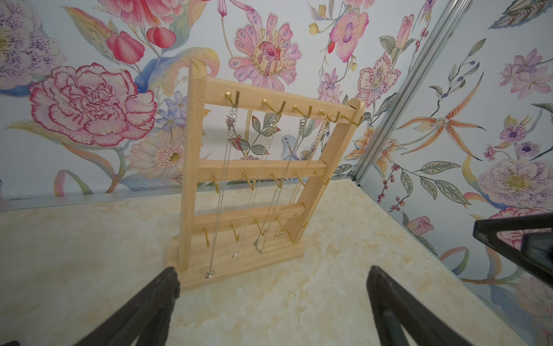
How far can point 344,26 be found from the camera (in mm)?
416

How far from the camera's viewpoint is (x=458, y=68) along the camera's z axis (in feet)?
1.71

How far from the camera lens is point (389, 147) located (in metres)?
0.69

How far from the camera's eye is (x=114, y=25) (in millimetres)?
262

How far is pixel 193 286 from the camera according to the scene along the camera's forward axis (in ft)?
0.94

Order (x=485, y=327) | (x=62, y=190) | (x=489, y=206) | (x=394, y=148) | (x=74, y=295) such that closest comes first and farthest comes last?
(x=74, y=295), (x=62, y=190), (x=485, y=327), (x=489, y=206), (x=394, y=148)

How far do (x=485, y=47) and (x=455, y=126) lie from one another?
0.18 metres

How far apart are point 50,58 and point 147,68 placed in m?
0.11

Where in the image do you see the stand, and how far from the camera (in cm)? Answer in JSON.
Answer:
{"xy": [191, 167], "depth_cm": 20.5}

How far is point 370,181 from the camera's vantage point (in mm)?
752

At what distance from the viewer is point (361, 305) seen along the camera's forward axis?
1.149ft

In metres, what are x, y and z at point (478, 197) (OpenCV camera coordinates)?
(0.516, 0.059, 0.502)

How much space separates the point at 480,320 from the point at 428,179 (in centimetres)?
32.6

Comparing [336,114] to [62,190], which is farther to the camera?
[62,190]

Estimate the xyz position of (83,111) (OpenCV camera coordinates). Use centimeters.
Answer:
(-30.6, -9.1, 30.0)

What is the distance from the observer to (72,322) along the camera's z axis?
0.22 m

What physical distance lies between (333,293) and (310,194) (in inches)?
6.65

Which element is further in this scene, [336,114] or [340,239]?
[340,239]
